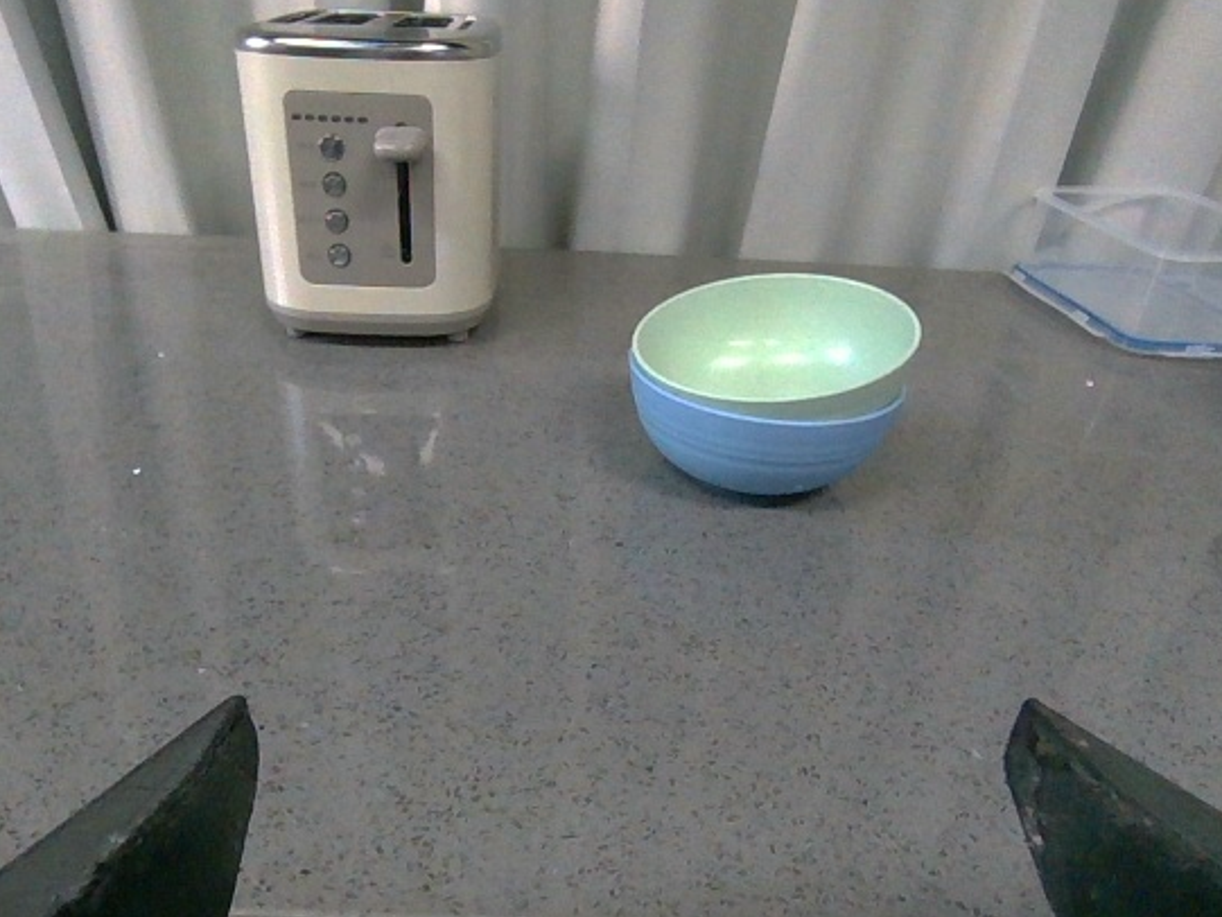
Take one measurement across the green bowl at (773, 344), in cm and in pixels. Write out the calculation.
Real size: about 13.2 cm
Opposite edges: (633, 346), (915, 346)
Apparent size = 915 - 633 = 282 px
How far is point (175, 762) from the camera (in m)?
0.085
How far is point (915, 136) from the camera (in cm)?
75.2
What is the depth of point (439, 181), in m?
0.531
